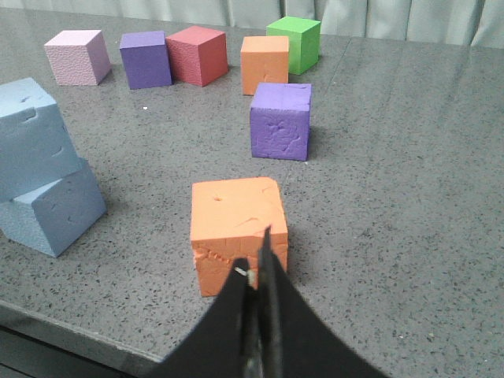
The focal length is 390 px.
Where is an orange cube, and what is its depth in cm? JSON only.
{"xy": [233, 210], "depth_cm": 26.6}
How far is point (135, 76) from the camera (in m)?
0.55
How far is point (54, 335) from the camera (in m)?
0.28
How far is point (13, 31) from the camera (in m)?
0.79
